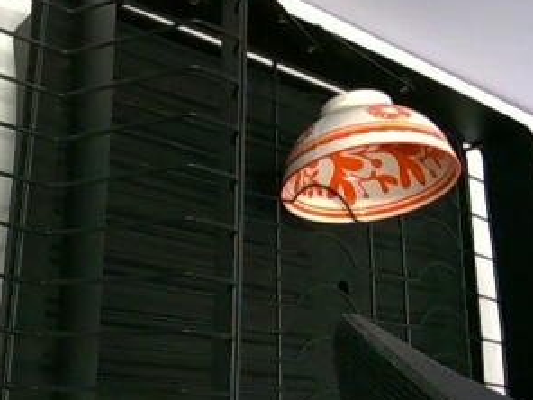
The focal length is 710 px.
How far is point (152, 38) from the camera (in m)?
0.470
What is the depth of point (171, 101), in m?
0.474
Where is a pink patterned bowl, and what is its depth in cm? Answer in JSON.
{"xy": [373, 161], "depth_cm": 50.3}
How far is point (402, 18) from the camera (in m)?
0.635
